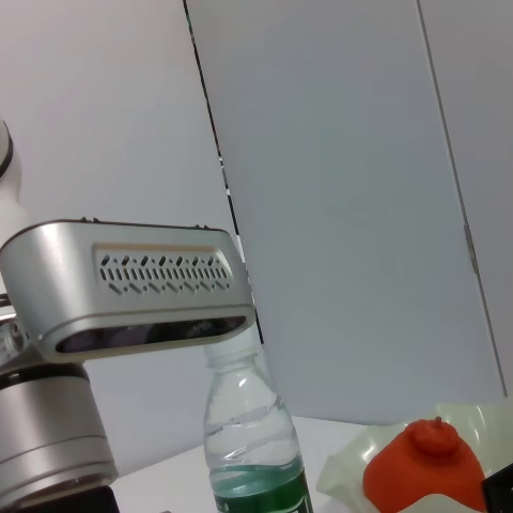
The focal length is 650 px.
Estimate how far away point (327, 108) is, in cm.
75.2
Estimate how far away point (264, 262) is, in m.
0.915
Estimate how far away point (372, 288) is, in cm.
74.7
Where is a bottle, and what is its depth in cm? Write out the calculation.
Position in the image: (252, 450)
Edges: (204, 430), (289, 413)
Size in pixels = √((289 - 204)² + (430 - 413)²) = 87 px
Physical size ≈ 5.5 cm
Distance = focal length · physical size / size in pixels = 650 · 5.5 / 87 = 41.1 cm
